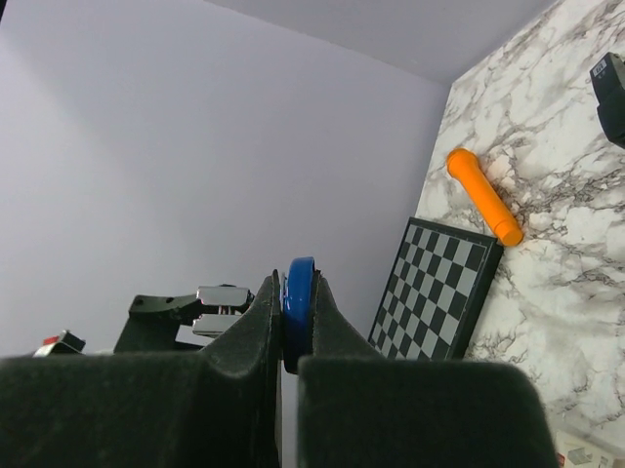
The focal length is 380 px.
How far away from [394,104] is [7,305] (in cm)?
90.0

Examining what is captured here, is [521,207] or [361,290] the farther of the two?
[361,290]

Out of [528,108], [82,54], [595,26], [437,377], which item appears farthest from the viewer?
[82,54]

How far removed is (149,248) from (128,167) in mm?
170

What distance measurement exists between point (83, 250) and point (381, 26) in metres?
0.738

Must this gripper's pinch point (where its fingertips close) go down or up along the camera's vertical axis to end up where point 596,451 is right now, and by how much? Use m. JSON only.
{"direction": "down", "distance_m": 0.148}

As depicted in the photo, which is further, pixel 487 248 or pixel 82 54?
pixel 82 54

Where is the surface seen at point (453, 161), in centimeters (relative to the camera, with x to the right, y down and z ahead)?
(22.5, -12.1, 62.0)

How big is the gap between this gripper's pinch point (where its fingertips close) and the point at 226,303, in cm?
20.1

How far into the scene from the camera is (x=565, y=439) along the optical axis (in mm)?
322

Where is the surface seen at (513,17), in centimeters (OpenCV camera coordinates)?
(32.5, -36.0, 62.2)

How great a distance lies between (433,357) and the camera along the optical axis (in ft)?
1.804

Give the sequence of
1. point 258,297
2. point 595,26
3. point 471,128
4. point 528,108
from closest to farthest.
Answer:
point 258,297 → point 595,26 → point 528,108 → point 471,128

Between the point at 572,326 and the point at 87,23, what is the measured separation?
3.166 feet

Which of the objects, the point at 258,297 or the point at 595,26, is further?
the point at 595,26

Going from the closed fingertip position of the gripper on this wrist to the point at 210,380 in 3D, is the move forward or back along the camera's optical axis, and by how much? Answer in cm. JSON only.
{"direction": "back", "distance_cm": 10.8}

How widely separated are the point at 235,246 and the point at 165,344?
0.458 meters

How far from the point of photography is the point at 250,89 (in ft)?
2.678

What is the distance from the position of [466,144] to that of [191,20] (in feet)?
2.017

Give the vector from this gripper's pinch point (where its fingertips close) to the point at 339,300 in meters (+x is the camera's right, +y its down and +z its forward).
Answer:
(0.059, 0.121, 0.685)

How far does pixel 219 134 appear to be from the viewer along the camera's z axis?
804mm

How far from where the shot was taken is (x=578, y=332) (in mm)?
357

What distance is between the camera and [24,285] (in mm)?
745

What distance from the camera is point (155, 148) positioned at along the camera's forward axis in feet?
2.570

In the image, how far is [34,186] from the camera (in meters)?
0.748

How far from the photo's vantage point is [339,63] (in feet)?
2.778

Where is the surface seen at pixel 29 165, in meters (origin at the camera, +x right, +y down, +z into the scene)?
(-0.563, -0.140, 0.747)
